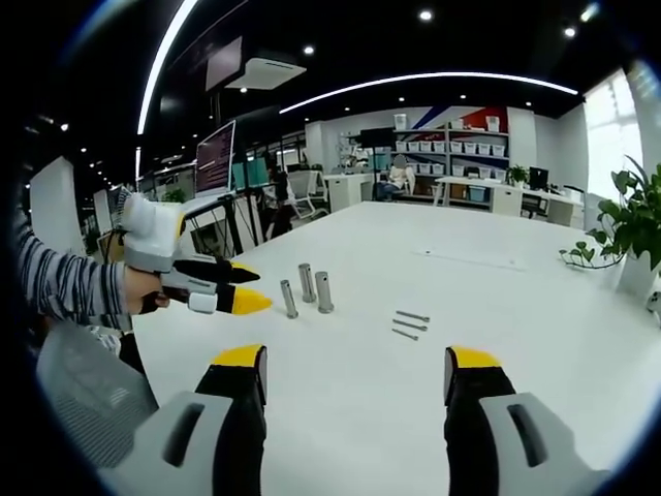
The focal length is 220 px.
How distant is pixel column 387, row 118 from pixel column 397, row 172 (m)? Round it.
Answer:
1.9
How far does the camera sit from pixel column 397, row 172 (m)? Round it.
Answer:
4.3
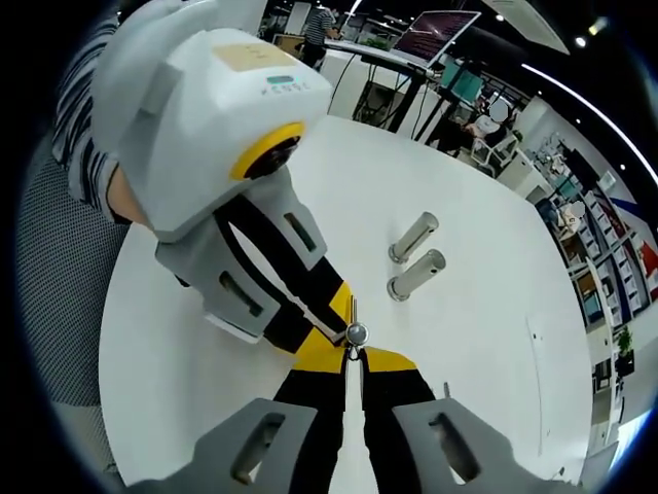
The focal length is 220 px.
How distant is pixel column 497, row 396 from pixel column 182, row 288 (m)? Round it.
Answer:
0.4
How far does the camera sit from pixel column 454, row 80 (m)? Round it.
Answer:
1.1
